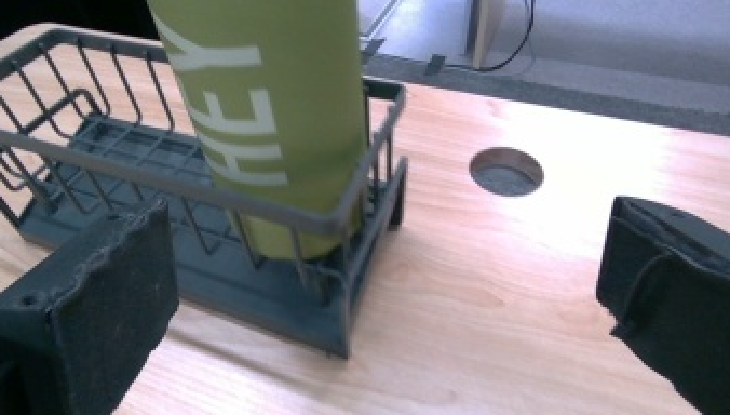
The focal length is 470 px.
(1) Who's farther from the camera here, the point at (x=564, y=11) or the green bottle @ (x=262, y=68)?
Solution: point at (x=564, y=11)
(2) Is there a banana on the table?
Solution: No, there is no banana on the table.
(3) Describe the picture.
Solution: A green container with white lettering stands in a dark wire basket on a light wooden table with a round hole in it, with two black gripper fingers in the foreground.
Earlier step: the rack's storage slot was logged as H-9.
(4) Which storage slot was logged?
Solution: The logged storage slot was H-9.
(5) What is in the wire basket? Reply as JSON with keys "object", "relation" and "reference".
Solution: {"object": "green cylindrical container", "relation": "in", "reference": "wire basket"}
